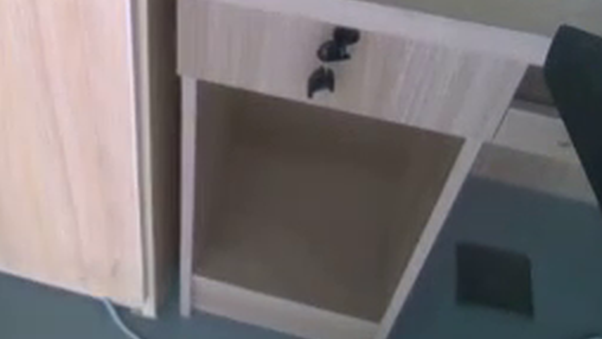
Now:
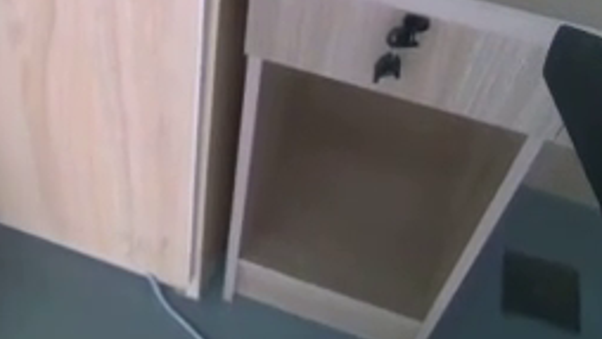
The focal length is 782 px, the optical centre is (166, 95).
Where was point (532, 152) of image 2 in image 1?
[471, 155]
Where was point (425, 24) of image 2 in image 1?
[355, 37]
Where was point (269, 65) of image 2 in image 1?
[203, 84]
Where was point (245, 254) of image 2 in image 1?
[198, 271]
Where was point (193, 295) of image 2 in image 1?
[149, 314]
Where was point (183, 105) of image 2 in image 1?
[120, 129]
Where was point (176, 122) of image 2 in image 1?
[115, 146]
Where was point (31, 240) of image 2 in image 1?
out of view
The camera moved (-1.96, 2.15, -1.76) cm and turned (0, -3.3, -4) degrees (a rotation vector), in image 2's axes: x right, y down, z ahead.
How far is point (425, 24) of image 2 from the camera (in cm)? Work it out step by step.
Match in image 1: (355, 37)
Lens distortion: small
With the camera's turn undone = (355, 37) rotated by (0, 3.3, 4) degrees = (407, 51)
Disparity in y = 51 - 24 = 27 px
Pixels from centre = 51 - 95 = -44 px
Depth = (focal length * move down - pixels from centre * move ahead) / disparity = (782 * 2.15 - (-44) * (-1.76)) / 27 = (1681.3 - 77.44) / 27 = 1603.86 / 27 = 59.4 cm
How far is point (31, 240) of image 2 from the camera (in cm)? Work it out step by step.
Match in image 1: out of view, so can't triangulate
Depth by eye: about 114.2 cm
